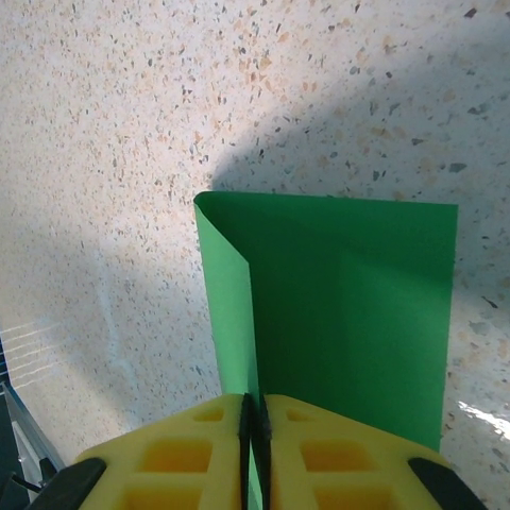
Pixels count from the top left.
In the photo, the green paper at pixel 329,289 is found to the right of the gripper.
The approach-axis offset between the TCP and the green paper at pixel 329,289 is 1.7 inches.
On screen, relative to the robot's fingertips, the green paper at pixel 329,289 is higher.
